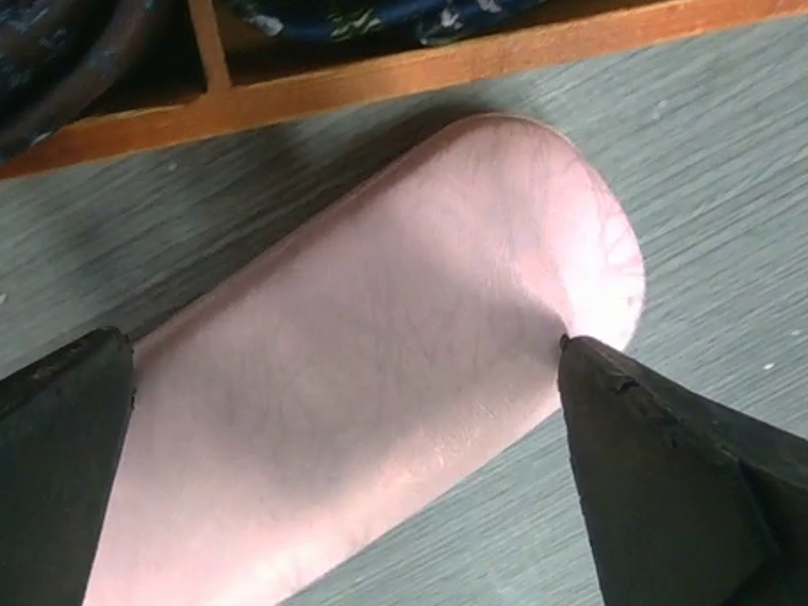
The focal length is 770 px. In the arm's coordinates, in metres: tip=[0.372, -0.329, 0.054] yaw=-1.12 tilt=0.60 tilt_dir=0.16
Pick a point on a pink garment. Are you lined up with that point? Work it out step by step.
Pink garment: pixel (348, 374)
Going straight down, the gripper lands at: (343, 346)
Error right in the image ~ 0.001 m
Error up in the image ~ -0.005 m
Image right, in the arm's axes = (cos(yaw), sin(yaw)) = (cos(-1.12), sin(-1.12)) = (0.436, -0.900)
Image up, in the arm's axes = (-sin(yaw), cos(yaw)) = (0.900, 0.436)
Move = error right * image right + error up * image up = 0.001 * (0.436, -0.900) + (-0.005) * (0.900, 0.436) = (-0.004, -0.003) m
Goal = tip + move = (0.372, -0.329) + (-0.004, -0.003) = (0.368, -0.332) m
Distance to move = sqrt((-0.004)**2 + (-0.003)**2) = 0.005 m
Lined up (within 0.02 m)? 0.005 < 0.02, so yes
